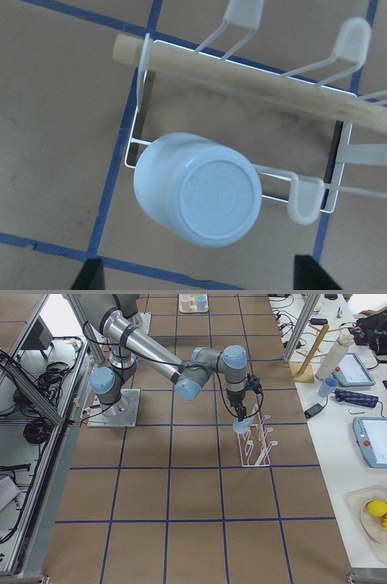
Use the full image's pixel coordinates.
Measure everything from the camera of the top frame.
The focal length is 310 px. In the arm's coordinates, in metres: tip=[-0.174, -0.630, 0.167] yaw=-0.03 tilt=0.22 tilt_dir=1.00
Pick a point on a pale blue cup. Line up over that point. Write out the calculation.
Pale blue cup: at (196, 189)
Going straight down, the gripper lands at: (168, 219)
Error right in the image ≈ 0.002 m
Error up in the image ≈ 0.037 m
Image right, in the arm's axes = (cos(yaw), sin(yaw)) = (cos(-0.03), sin(-0.03)) = (1.000, -0.030)
Image up, in the arm's axes = (-sin(yaw), cos(yaw)) = (0.030, 1.000)
Move = error right × image right + error up × image up = 0.002 × (1.000, -0.030) + 0.037 × (0.030, 1.000) = (0.003, 0.037) m
New position = tip + move = (-0.174, -0.630) + (0.003, 0.037) = (-0.171, -0.593) m
Length of the move = √(0.003² + 0.037²) = 0.037 m
Lined up before moving (within 0.02 m)? 0.037 ≥ 0.02, so no
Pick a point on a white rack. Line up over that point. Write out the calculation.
White rack: at (307, 204)
Going straight down, the gripper lands at: (168, 219)
Error right in the image ≈ 0.067 m
Error up in the image ≈ 0.027 m
Image right, in the arm's axes = (cos(yaw), sin(yaw)) = (cos(-0.03), sin(-0.03)) = (1.000, -0.030)
Image up, in the arm's axes = (-sin(yaw), cos(yaw)) = (0.030, 1.000)
Move = error right × image right + error up × image up = 0.067 × (1.000, -0.030) + 0.027 × (0.030, 1.000) = (0.068, 0.025) m
New position = tip + move = (-0.174, -0.630) + (0.068, 0.025) = (-0.106, -0.605) m
Length of the move = √(0.068² + 0.025²) = 0.072 m
Lined up before moving (within 0.02 m)? 0.072 ≥ 0.02, so no
